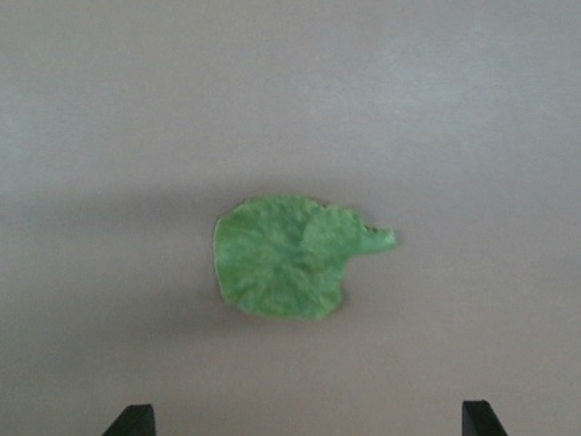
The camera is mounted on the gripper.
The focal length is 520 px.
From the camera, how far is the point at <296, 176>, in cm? Approximately 42.1cm.
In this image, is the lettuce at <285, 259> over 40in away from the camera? No
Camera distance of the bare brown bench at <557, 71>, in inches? I'd estimate 15.2in.
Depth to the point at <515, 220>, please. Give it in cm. Roughly 40.7cm from the viewpoint.
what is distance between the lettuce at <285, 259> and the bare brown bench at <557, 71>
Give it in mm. Roughly 261mm in a straight line.
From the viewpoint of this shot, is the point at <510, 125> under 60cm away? Yes
